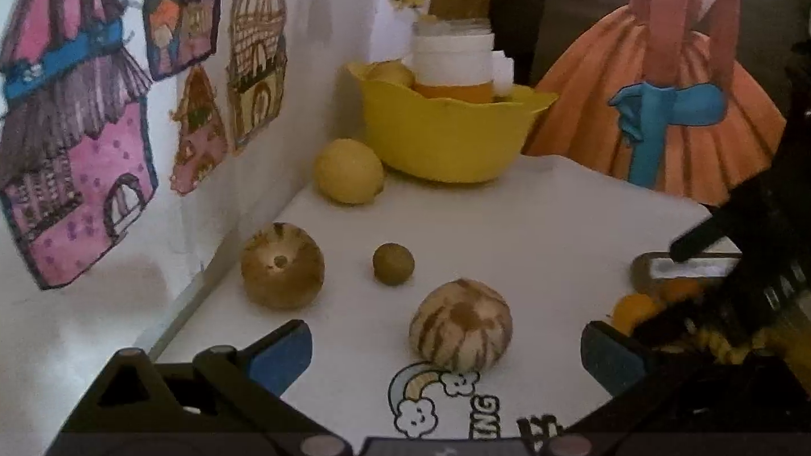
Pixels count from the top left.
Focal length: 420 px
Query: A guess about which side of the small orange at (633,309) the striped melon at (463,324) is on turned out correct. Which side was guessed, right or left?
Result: left
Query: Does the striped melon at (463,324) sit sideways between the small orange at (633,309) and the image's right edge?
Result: no
